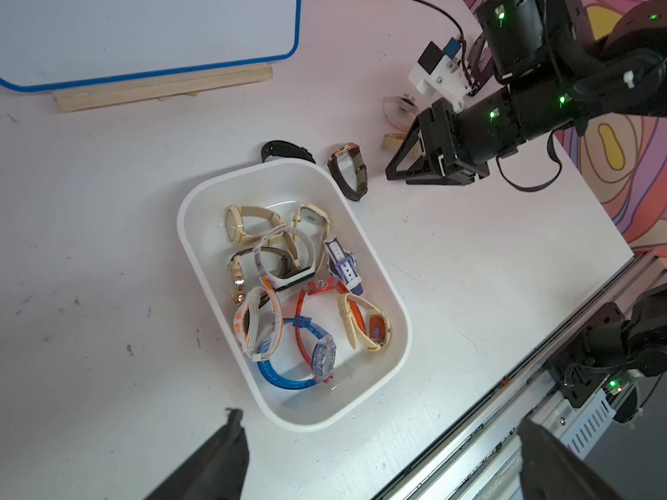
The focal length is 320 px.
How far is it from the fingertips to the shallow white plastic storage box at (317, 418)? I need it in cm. Approx. 21.2 cm
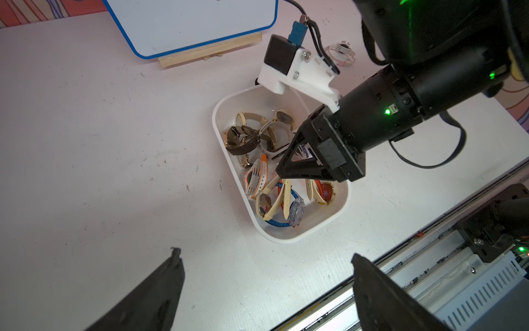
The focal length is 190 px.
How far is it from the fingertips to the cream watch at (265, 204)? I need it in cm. Approx. 21.1 cm
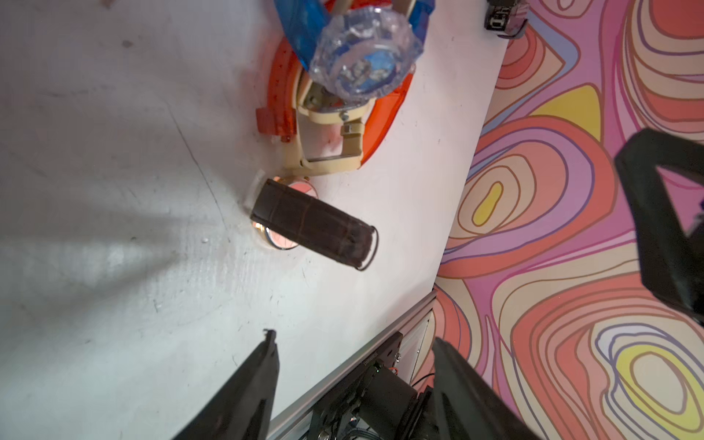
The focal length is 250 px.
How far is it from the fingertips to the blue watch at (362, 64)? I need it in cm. Approx. 10.5 cm
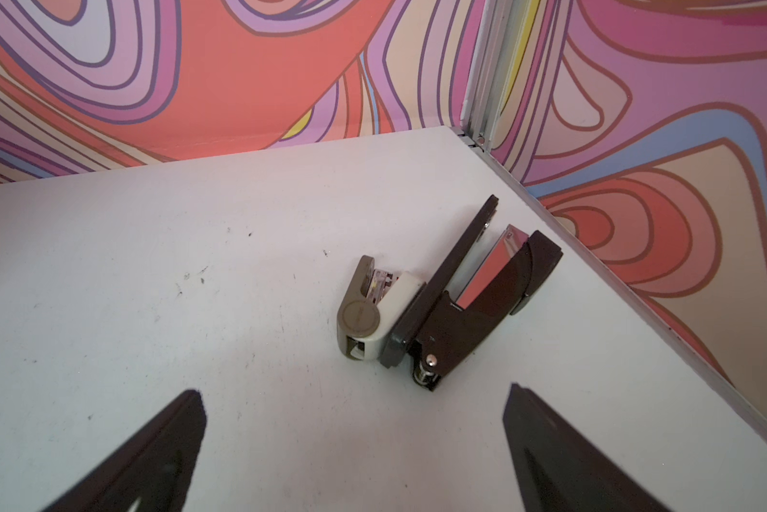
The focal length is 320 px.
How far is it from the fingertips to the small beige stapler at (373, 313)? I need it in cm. Approx. 10.3 cm
